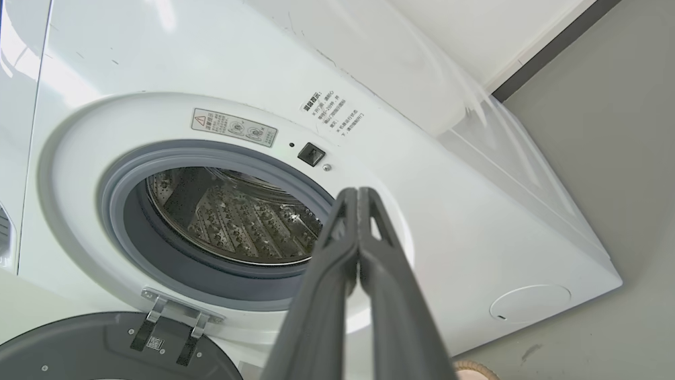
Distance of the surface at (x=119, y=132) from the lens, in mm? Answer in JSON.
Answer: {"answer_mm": 345}
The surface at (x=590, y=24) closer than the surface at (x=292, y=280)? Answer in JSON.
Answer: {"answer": false}
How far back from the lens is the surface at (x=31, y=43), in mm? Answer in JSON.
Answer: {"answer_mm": 273}
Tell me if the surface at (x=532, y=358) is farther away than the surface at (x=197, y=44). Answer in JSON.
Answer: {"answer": true}
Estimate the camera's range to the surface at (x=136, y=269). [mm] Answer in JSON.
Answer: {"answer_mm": 523}
